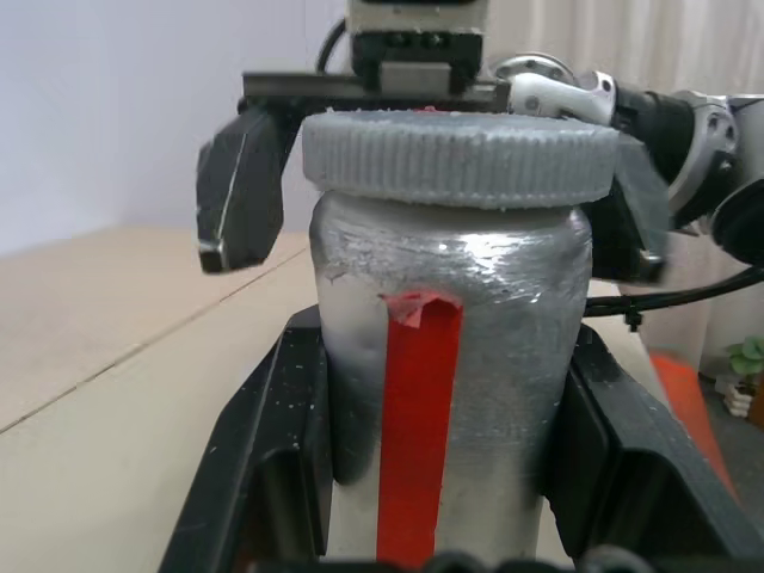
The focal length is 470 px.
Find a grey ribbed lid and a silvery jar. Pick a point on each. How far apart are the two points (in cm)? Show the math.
Grey ribbed lid: at (461, 154), depth ~ 5.4 cm
Silvery jar: at (479, 358), depth ~ 6.1 cm
Gap in the image plane ~ 2.5 cm
Depth gap = 6.1 - 5.4 = 0.7 cm
Straight-line distance = sqrt(gap in the image plane**2 + depth gap**2) = sqrt(2.5**2 + 0.7**2) = 2.6 cm
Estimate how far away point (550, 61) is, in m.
0.21
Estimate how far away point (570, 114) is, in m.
0.20
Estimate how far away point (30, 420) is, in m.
0.25
